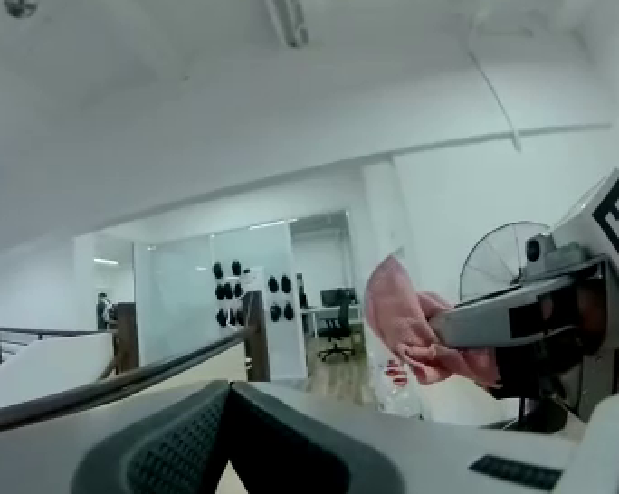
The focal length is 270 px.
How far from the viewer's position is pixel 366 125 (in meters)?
2.131

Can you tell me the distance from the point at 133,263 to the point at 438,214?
430.6cm

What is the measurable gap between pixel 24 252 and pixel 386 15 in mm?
5296

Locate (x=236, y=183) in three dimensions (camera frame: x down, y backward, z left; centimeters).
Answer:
(-52.7, -215.1, 58.2)

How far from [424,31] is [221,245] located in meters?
3.795

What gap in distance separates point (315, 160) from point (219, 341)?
150.2cm

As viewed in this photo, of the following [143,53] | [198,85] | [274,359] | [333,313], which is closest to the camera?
[143,53]

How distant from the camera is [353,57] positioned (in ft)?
7.422

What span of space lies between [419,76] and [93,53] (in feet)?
9.766

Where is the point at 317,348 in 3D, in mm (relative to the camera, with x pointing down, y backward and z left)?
(1814, -4855, -197)

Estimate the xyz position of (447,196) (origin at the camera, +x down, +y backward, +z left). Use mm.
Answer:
(-370, -2056, -1047)

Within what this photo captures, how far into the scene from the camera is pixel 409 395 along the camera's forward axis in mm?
1986

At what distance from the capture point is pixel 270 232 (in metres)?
4.203

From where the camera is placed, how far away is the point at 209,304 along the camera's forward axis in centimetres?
399.5

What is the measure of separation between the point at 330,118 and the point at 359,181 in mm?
1810

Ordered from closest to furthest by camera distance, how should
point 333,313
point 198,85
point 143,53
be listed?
point 143,53 < point 198,85 < point 333,313

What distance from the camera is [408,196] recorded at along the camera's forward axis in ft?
6.843

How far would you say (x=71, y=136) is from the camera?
235.0 cm

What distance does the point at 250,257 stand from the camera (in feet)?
13.588

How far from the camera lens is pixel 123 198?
2.212 meters

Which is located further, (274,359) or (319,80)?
(274,359)

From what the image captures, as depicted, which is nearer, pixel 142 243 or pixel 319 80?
pixel 319 80

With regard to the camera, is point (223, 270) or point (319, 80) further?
point (223, 270)
